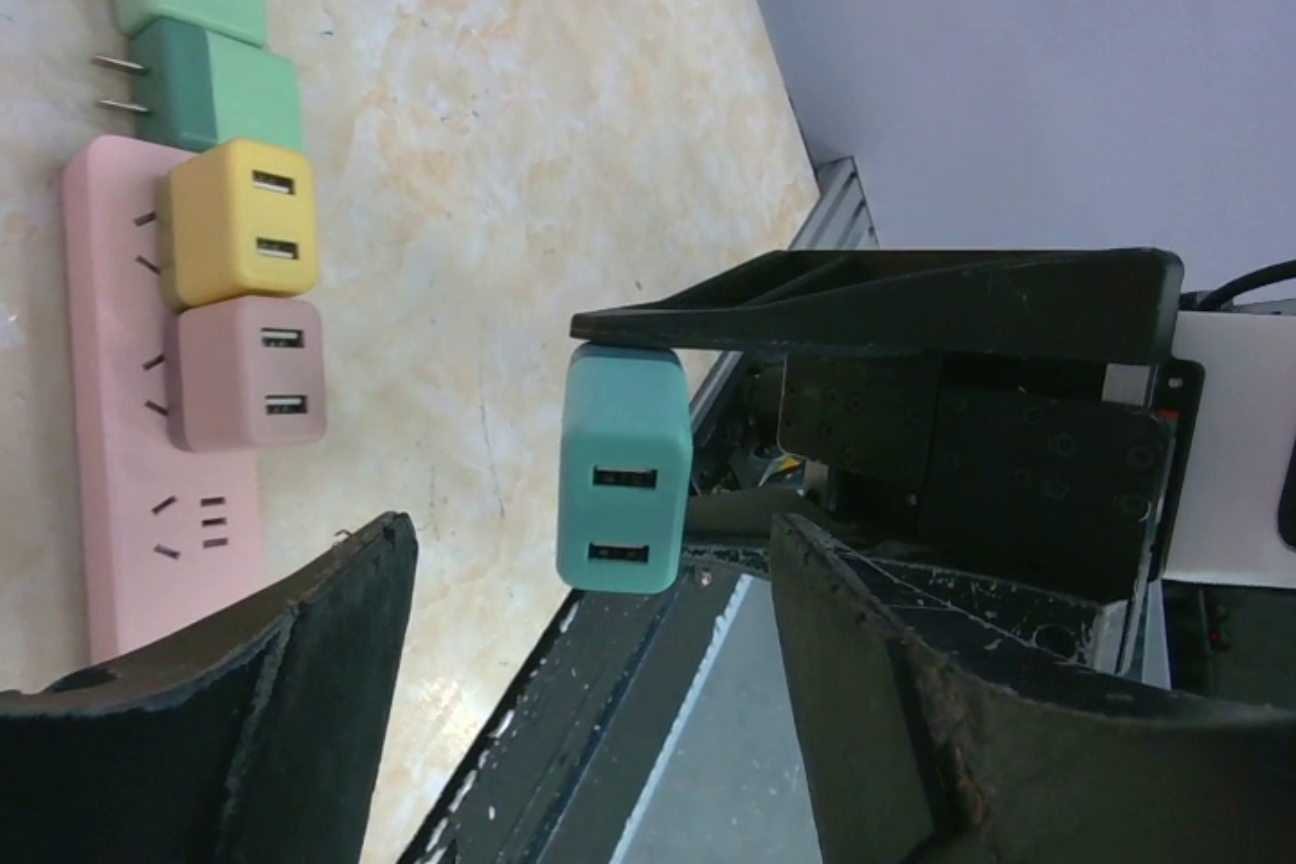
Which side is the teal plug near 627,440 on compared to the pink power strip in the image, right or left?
right
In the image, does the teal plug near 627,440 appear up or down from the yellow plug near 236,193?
down
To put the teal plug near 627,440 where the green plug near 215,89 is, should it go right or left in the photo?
left
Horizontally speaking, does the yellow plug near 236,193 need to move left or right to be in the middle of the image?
right
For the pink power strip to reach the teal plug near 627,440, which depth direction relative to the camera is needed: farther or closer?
closer
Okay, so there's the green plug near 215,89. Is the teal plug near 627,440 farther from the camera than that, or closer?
closer
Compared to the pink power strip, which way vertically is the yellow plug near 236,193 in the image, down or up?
up
